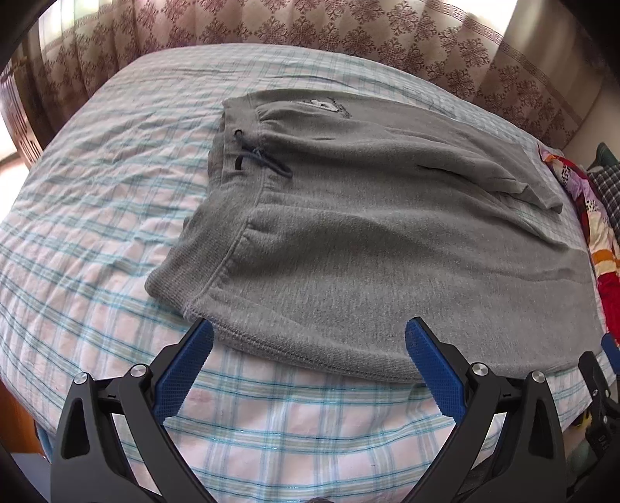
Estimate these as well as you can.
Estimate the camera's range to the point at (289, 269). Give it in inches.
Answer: 7.2 inches
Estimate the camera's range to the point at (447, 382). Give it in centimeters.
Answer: 6.5 centimeters
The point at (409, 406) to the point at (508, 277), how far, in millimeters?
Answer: 209 millimeters
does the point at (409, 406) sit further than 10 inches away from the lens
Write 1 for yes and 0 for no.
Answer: 0
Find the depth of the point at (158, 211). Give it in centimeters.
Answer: 20.2 centimeters
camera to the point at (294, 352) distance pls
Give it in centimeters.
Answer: 13.3 centimeters
